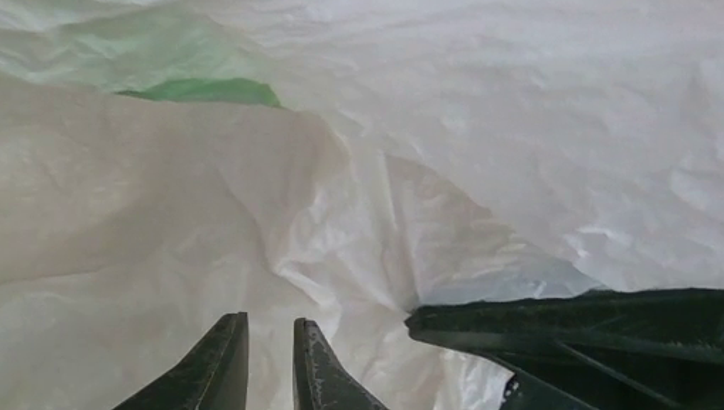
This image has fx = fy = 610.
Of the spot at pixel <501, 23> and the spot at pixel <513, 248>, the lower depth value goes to the spot at pixel <501, 23>.
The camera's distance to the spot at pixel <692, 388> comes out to 17.4 cm.
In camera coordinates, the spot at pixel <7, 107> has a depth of 16.3 cm.
